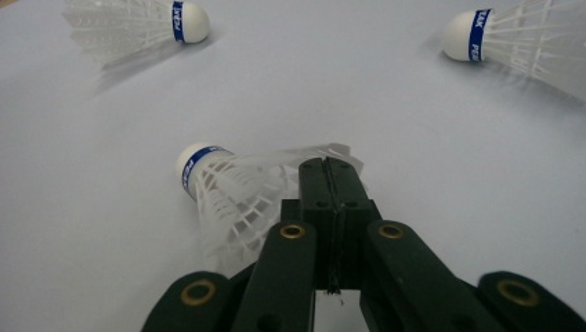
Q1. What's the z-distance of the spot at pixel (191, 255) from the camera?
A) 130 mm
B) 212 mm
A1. A

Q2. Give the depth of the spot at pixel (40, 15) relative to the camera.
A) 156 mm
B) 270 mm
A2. B

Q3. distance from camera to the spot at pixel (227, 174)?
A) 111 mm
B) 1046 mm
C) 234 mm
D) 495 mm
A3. A

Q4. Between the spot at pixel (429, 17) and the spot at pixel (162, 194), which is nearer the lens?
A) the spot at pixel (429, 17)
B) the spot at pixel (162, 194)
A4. B

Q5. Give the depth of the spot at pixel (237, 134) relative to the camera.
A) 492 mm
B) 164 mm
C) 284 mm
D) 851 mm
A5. B

